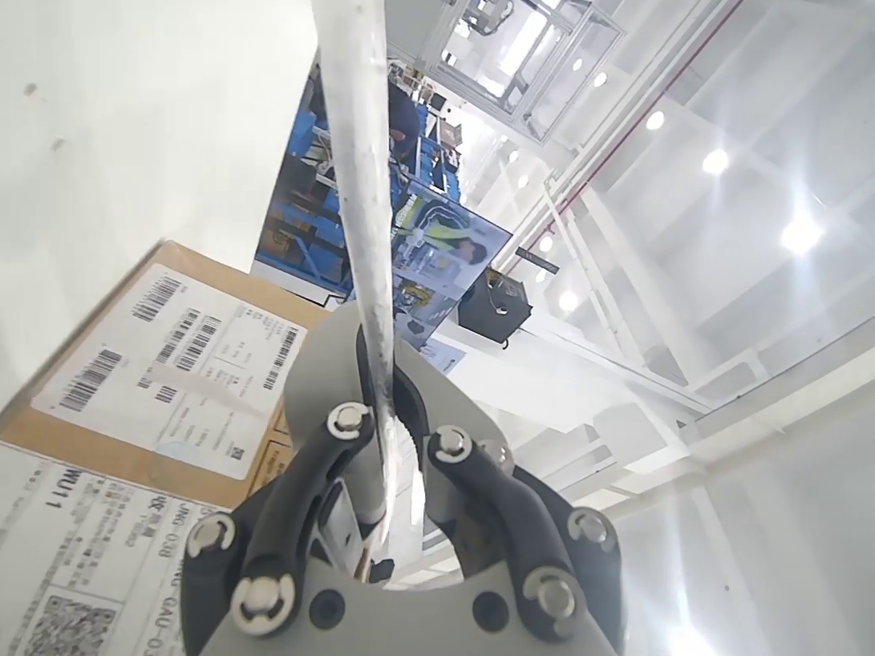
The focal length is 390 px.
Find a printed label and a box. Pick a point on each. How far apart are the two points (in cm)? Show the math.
Printed label: pixel (182, 371), depth ≈ 19.4 cm
Box: pixel (58, 530), depth ≈ 13.7 cm
Difference across the image ≈ 5.9 cm
Depth difference = 19.4 - 13.7 = 5.7 cm
Total distance = √(difference across the image² + depth difference²) = √(5.9² + 5.7²) = 8.2 cm
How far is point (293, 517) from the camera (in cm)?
7.0
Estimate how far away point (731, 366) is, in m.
3.41
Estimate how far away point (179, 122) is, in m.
0.19
